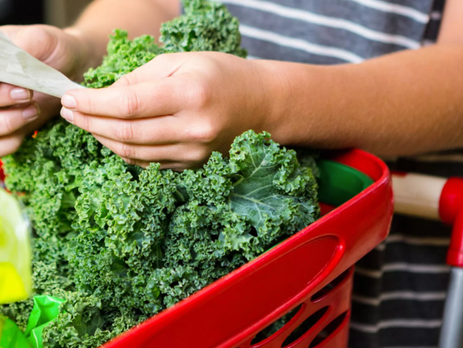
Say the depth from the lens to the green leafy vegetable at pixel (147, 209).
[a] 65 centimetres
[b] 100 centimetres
b
